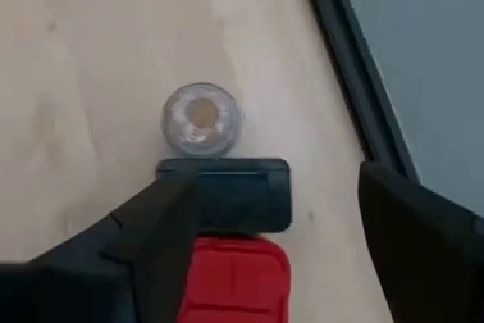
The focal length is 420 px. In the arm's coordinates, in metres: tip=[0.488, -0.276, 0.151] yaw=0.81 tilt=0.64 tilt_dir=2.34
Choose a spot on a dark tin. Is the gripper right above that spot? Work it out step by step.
Dark tin: at (228, 194)
Spot straight below the gripper: (259, 196)
Offset right in the picture ~ -0.013 m
Offset up in the picture ~ 0.000 m
Picture right, in the arm's axes = (cos(yaw), sin(yaw)) = (cos(0.81), sin(0.81)) = (0.689, 0.724)
Picture up, in the arm's axes = (-sin(yaw), cos(yaw)) = (-0.724, 0.689)
Move = offset right * picture right + offset up * picture up = -0.013 * (0.689, 0.724) + 0.000 * (-0.724, 0.689) = (-0.009, -0.009) m
Goal = tip + move = (0.488, -0.276) + (-0.009, -0.009) = (0.479, -0.285) m
Distance to move = sqrt((-0.009)**2 + (-0.009)**2) = 0.013 m
Lined up (within 0.02 m)? 0.013 < 0.02, so yes
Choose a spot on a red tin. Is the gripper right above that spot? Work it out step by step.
Red tin: at (232, 272)
Spot straight below the gripper: (259, 196)
Offset right in the picture ~ -0.011 m
Offset up in the picture ~ -0.031 m
Picture right, in the arm's axes = (cos(yaw), sin(yaw)) = (cos(0.81), sin(0.81)) = (0.689, 0.724)
Picture up, in the arm's axes = (-sin(yaw), cos(yaw)) = (-0.724, 0.689)
Move = offset right * picture right + offset up * picture up = -0.011 * (0.689, 0.724) + (-0.031) * (-0.724, 0.689) = (0.015, -0.029) m
Goal = tip + move = (0.488, -0.276) + (0.015, -0.029) = (0.503, -0.305) m
Distance to move = sqrt(0.015**2 + (-0.029)**2) = 0.033 m
Lined up (within 0.02 m)? 0.033 >= 0.02, so no
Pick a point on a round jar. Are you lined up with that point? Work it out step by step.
Round jar: at (201, 118)
Spot straight below the gripper: (259, 196)
Offset right in the picture ~ -0.027 m
Offset up in the picture ~ 0.038 m
Picture right, in the arm's axes = (cos(yaw), sin(yaw)) = (cos(0.81), sin(0.81)) = (0.689, 0.724)
Picture up, in the arm's axes = (-sin(yaw), cos(yaw)) = (-0.724, 0.689)
Move = offset right * picture right + offset up * picture up = -0.027 * (0.689, 0.724) + 0.038 * (-0.724, 0.689) = (-0.046, 0.007) m
Goal = tip + move = (0.488, -0.276) + (-0.046, 0.007) = (0.442, -0.269) m
Distance to move = sqrt((-0.046)**2 + 0.007**2) = 0.047 m
Lined up (within 0.02 m)? 0.047 >= 0.02, so no
